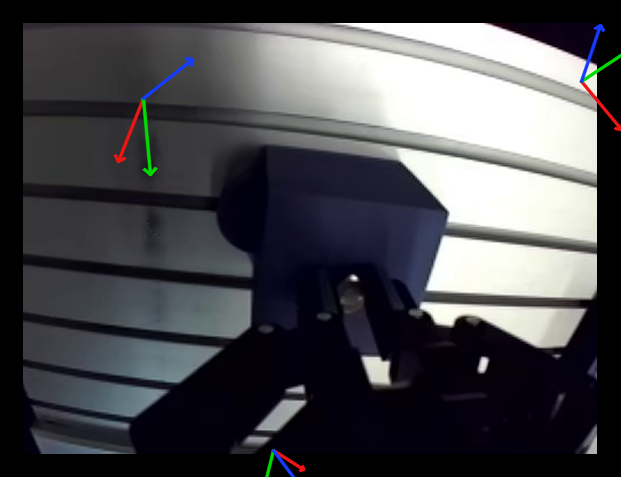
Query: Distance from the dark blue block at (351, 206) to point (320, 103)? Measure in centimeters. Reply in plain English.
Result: About 7.5cm apart.
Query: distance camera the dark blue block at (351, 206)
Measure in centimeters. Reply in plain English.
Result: 17.1cm.
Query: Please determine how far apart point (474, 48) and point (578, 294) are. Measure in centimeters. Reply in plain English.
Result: I'd say 21.0cm.
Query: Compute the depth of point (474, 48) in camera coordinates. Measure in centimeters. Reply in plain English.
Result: It's 21.1cm away.
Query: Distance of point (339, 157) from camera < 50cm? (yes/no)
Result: Yes.
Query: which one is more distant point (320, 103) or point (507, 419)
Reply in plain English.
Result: Point (320, 103) is the farther one.
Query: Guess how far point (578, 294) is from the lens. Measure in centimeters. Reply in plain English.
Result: 30.1cm or so.
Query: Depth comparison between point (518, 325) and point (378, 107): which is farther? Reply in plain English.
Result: Point (518, 325), by depth.
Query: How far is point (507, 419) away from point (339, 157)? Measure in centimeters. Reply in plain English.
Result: It comes to 16.2cm.
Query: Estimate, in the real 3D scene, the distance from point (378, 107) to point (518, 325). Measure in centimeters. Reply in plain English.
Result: My estimate is 20.3cm.
